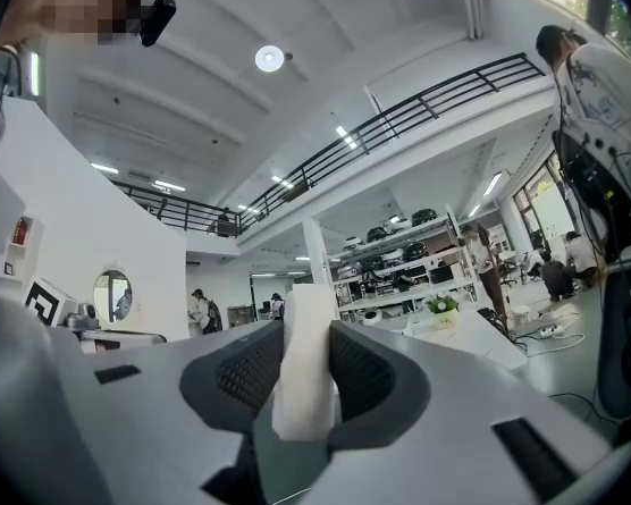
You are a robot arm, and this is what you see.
* **larger camera distance pixel (234, 146) or pixel (453, 194):** pixel (234, 146)
* **camera range to pixel (295, 195) (feet):** 12
* **pixel (168, 162) distance to camera (feet):** 15
* **pixel (297, 91) to pixel (295, 195) dist (feet):** 10
* **more distant of pixel (297, 91) / pixel (417, 94):** pixel (297, 91)
* **pixel (417, 94) to pixel (270, 181) straight line (feet):** 20
* **distance camera to pixel (270, 181) (feet):** 22
